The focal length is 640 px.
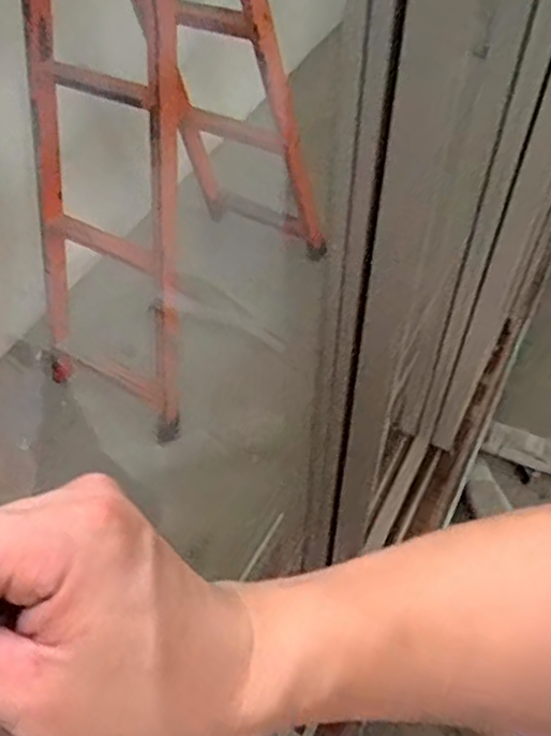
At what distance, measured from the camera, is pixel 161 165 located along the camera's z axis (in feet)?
4.240

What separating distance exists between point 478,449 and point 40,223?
1.235 m

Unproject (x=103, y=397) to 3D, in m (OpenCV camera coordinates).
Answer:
(-0.452, 0.077, 1.667)

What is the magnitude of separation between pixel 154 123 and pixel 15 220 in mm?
595

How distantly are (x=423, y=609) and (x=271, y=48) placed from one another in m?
1.425

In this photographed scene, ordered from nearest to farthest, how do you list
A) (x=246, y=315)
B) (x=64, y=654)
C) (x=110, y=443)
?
(x=64, y=654), (x=110, y=443), (x=246, y=315)

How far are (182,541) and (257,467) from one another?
0.883ft

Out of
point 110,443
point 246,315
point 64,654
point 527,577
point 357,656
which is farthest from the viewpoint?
point 246,315

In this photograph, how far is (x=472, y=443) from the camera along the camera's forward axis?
5.286 ft

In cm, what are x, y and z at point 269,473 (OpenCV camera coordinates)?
(-1.9, 26.1, 165.7)

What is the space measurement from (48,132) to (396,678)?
150.6 centimetres

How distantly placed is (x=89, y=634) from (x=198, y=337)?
61.90 inches

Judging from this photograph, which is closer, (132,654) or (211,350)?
(132,654)

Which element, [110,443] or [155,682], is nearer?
[155,682]

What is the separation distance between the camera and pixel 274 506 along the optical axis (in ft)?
5.479

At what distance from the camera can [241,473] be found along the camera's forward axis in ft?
5.667

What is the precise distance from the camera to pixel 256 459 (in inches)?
64.62

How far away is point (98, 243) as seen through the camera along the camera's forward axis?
1458 millimetres

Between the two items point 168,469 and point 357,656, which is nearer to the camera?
point 357,656

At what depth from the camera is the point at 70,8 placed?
5.269ft

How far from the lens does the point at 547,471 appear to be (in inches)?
64.56

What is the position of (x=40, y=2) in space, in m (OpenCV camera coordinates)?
(-0.498, -0.776, 1.261)

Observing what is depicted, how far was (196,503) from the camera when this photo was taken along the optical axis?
5.616 feet
